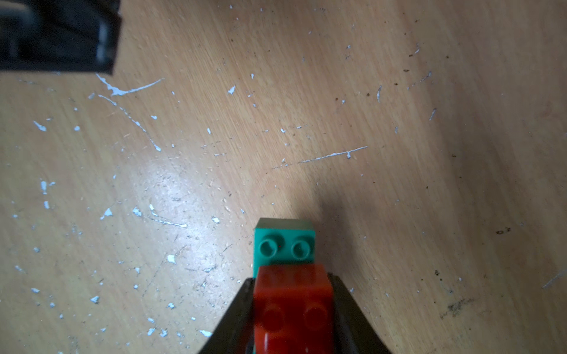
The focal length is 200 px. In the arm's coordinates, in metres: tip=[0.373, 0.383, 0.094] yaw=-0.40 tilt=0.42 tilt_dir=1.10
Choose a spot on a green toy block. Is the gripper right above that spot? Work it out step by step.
Green toy block: pixel (284, 237)
Where the gripper would land: (286, 289)
Error right in the picture ≈ -0.002 m
Error up in the picture ≈ 0.022 m
Picture right, in the arm's axes = (cos(yaw), sin(yaw)) = (cos(-0.40), sin(-0.40)) = (0.921, -0.389)
Picture up, in the arm's axes = (-sin(yaw), cos(yaw)) = (0.389, 0.921)
Move = error right * picture right + error up * picture up = -0.002 * (0.921, -0.389) + 0.022 * (0.389, 0.921) = (0.007, 0.021) m
Target = tip + move = (0.373, 0.383) + (0.007, 0.021) = (0.380, 0.404) m
Length of the move = sqrt(0.007^2 + 0.021^2) = 0.022 m
Lined up (within 0.02 m)? 0.022 >= 0.02, so no
